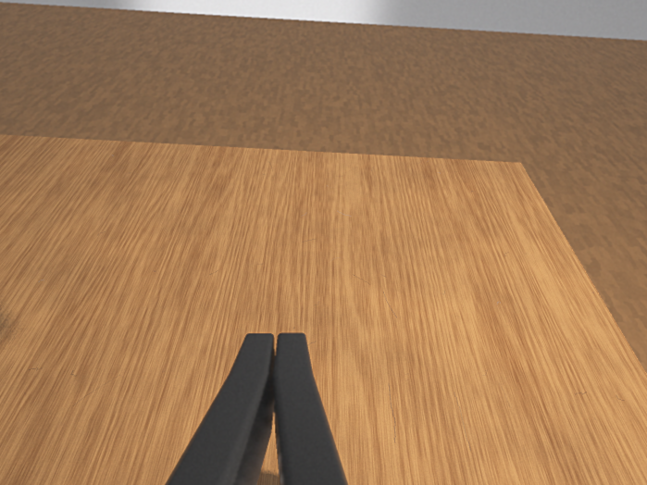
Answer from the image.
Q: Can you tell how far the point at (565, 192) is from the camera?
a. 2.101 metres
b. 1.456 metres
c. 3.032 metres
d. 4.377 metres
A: a
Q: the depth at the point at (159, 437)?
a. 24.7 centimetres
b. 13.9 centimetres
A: a
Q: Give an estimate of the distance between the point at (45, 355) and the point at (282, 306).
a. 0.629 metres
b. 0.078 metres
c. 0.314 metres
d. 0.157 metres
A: d
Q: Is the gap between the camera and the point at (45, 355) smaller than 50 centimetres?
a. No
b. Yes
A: b
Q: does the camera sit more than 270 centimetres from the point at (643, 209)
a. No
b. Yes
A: a
